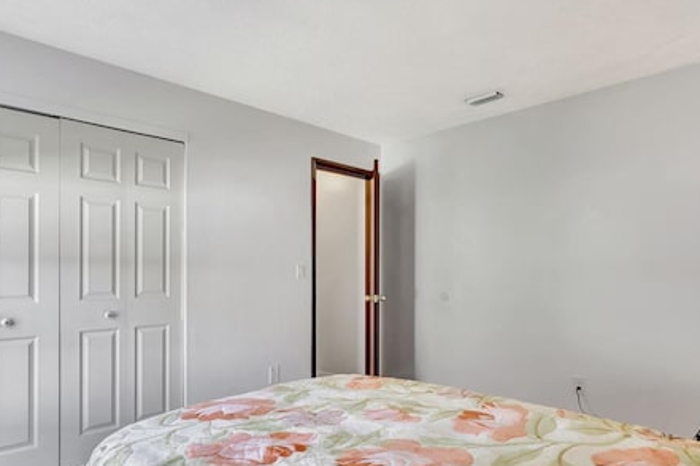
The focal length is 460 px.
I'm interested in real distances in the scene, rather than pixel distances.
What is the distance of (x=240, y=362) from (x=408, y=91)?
7.49 feet

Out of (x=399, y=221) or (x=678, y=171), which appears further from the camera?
(x=399, y=221)

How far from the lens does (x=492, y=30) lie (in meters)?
2.55

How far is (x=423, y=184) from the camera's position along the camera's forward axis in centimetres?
430

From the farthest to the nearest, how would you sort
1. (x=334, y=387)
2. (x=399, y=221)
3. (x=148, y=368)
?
(x=399, y=221)
(x=148, y=368)
(x=334, y=387)

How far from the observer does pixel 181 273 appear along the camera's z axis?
3.03 m

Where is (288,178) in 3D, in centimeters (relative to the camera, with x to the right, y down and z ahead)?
(-52, -44, 375)

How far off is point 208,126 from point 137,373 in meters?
1.75

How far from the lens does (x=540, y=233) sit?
3.56 meters

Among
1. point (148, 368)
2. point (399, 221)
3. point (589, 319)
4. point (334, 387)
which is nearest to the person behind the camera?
point (334, 387)

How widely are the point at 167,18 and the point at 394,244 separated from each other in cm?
283

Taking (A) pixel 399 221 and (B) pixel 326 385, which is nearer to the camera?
(B) pixel 326 385

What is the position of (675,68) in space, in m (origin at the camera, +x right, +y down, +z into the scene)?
(1.96, -0.99, 3.06)

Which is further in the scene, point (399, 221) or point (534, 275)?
point (399, 221)

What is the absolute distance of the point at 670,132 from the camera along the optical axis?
3.06 meters

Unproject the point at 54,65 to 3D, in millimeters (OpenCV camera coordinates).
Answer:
(-1672, -942, 2532)

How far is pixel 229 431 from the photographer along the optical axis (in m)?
1.47

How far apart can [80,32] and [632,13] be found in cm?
278

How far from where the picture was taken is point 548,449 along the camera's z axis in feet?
4.62

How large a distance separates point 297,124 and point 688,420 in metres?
3.33

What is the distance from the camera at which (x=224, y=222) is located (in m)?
3.29

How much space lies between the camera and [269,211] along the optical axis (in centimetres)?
359

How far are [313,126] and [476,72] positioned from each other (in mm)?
1463
